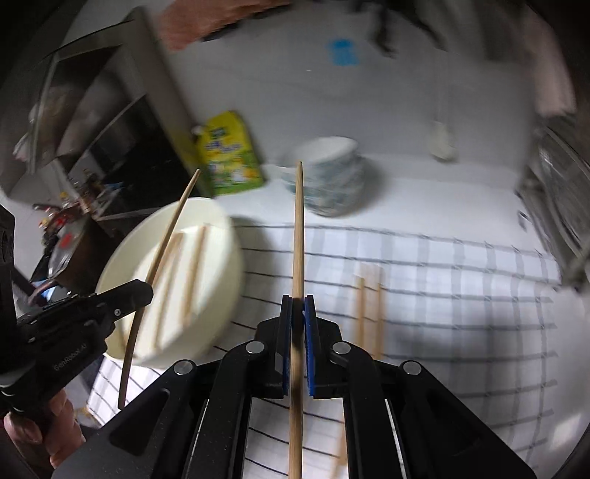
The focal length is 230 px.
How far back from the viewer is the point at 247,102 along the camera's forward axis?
345mm

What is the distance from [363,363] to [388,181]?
0.374 m

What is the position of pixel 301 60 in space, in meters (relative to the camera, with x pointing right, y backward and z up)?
(0.009, -0.262, 0.301)

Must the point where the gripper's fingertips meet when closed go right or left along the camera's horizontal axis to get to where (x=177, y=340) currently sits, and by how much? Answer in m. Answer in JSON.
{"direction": "left", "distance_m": 0.121}

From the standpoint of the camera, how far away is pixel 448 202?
0.308 metres

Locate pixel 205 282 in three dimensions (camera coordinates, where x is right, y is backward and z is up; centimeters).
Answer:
(-12.9, -30.2, -4.5)

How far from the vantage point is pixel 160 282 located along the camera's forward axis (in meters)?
0.327

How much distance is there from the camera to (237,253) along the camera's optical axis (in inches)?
11.52

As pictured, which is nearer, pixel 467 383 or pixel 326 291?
pixel 467 383

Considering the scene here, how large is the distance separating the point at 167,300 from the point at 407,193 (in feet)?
1.387

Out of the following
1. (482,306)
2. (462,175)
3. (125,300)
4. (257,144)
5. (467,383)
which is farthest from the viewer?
(257,144)

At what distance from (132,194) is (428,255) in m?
0.740

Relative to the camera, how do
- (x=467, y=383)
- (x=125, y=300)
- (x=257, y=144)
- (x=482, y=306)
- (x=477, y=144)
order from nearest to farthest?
(x=125, y=300) → (x=467, y=383) → (x=482, y=306) → (x=477, y=144) → (x=257, y=144)

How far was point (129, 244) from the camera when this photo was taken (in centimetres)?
35.4

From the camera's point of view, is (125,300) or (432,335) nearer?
(125,300)

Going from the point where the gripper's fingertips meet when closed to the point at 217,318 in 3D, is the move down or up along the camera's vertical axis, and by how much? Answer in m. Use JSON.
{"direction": "down", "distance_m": 0.041}

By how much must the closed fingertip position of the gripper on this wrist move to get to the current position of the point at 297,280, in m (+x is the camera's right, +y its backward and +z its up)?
(-0.001, -0.004, 0.019)

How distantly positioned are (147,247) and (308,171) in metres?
0.345

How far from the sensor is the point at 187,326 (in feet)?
0.648

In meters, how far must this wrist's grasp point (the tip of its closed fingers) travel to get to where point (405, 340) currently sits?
0.152

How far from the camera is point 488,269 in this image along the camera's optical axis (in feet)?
0.658

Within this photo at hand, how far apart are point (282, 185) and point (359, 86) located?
246 mm

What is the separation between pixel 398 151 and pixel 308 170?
193mm

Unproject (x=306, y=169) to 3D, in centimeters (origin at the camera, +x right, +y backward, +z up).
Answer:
(1.2, -27.1, 10.2)

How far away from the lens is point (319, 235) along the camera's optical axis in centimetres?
30.8

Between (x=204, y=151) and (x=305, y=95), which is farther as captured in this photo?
(x=204, y=151)

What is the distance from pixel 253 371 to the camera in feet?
0.229
